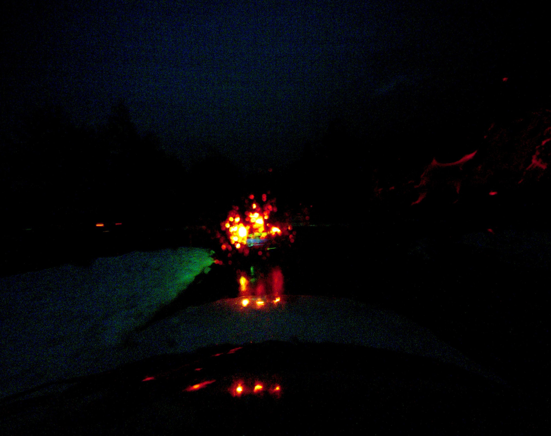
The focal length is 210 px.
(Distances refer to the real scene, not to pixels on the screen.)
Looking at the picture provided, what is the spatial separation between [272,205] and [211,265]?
118 inches

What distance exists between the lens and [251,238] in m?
7.86

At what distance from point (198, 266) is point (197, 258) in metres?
1.16

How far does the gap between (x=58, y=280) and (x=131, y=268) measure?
128cm

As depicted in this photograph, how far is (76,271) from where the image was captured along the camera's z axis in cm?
511

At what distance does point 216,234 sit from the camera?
1779cm

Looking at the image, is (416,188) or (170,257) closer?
(170,257)

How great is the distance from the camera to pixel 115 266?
5737mm

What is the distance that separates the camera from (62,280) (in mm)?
4458

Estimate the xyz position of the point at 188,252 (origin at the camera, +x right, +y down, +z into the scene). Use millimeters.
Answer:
(-3518, 1348, 7964)

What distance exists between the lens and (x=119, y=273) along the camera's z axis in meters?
4.90

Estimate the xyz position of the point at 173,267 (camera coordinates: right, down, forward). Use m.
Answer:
(-2.87, 1.36, 5.59)

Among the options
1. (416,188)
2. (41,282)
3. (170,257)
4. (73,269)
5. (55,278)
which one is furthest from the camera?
(416,188)

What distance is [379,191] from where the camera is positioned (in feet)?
133

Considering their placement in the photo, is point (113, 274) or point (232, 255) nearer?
point (113, 274)

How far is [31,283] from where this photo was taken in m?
4.20

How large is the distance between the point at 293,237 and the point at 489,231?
13.2 m

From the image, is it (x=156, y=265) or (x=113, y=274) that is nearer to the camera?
(x=113, y=274)

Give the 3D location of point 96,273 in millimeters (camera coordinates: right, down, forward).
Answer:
(-4408, 1339, 4961)

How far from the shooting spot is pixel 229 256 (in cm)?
769

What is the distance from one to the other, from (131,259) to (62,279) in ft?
6.40

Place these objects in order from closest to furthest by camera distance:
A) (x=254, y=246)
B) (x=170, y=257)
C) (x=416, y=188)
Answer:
(x=170, y=257)
(x=254, y=246)
(x=416, y=188)

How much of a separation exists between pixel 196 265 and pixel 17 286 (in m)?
3.34
